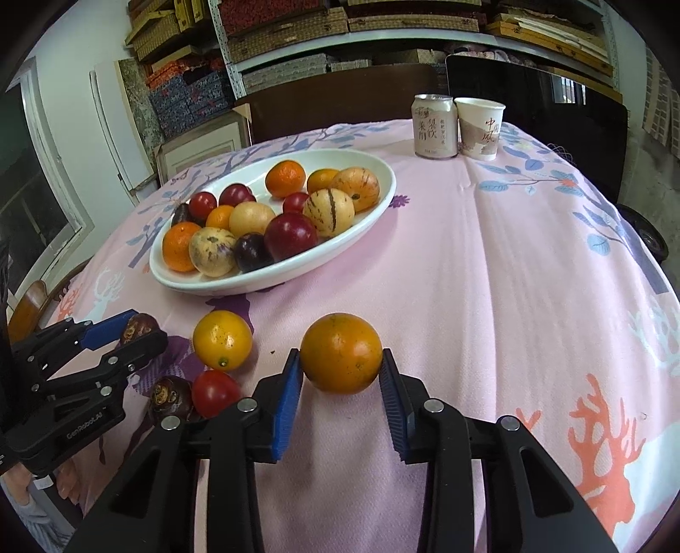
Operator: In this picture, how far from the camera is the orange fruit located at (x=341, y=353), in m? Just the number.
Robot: 0.104
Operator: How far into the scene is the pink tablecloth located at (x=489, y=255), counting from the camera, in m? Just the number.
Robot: 0.174
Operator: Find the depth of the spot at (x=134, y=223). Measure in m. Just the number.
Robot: 0.387
